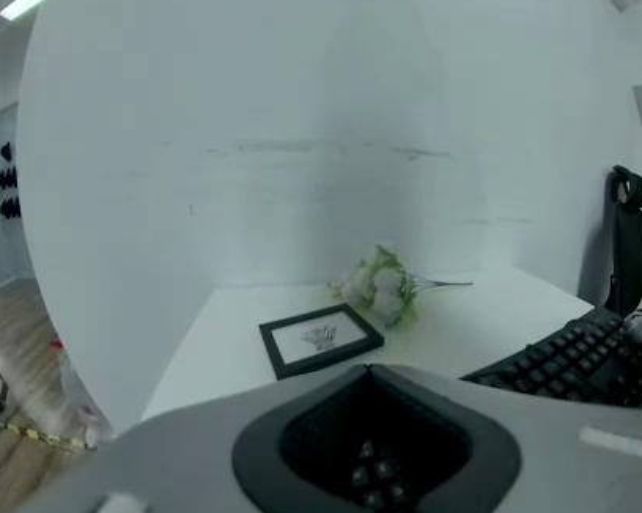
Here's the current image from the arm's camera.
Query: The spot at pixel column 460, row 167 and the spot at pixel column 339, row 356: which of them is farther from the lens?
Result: the spot at pixel column 460, row 167
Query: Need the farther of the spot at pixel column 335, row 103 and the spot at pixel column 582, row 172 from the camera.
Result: the spot at pixel column 582, row 172
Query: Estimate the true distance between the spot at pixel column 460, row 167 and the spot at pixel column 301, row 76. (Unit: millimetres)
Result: 398 millimeters
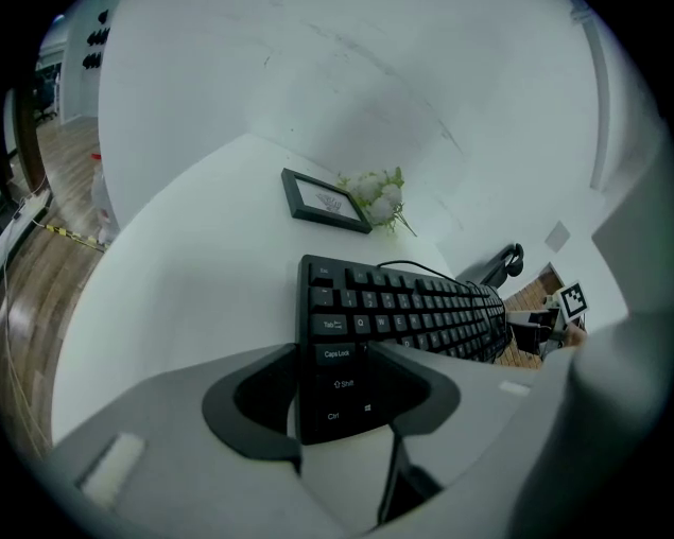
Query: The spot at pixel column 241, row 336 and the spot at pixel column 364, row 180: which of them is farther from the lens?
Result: the spot at pixel column 364, row 180
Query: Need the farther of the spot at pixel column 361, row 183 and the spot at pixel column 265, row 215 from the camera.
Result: the spot at pixel column 361, row 183
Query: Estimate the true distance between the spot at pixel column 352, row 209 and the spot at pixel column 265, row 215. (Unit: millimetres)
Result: 176 millimeters
